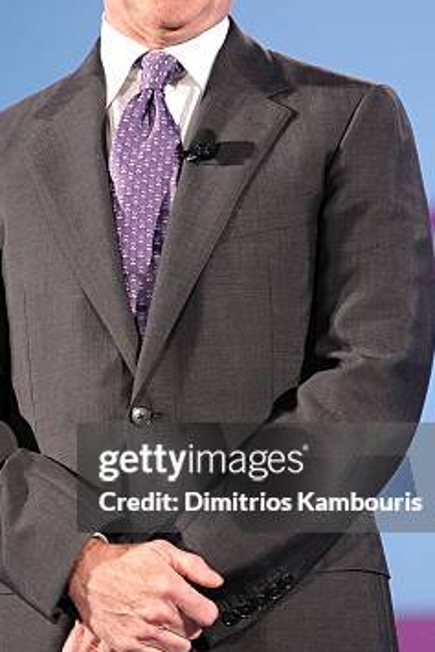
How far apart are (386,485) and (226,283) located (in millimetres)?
469

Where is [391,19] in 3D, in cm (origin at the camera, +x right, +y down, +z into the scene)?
(29, -51, 561)

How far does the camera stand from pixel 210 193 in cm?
444

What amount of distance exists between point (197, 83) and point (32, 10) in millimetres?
1204

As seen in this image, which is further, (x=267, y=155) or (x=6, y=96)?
(x=6, y=96)

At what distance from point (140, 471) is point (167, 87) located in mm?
551

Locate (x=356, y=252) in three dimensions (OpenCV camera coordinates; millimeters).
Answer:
(178, -94, 4342)

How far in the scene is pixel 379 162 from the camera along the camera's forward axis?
4428 mm

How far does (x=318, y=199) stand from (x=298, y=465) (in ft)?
1.18

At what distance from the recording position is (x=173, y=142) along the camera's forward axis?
4571mm

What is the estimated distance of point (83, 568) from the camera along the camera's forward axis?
13.6ft

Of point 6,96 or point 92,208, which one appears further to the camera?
point 6,96

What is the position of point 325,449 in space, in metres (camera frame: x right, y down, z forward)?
(0.14, 0.16, 4.30)

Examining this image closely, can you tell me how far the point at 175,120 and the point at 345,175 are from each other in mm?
325

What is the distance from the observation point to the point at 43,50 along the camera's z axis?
5.82 metres

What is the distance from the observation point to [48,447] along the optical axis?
4460 millimetres

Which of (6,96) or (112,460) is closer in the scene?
(112,460)

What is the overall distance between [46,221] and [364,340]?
0.53 metres

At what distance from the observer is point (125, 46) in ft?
15.5

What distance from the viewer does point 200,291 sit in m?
4.41

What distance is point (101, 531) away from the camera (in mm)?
4275
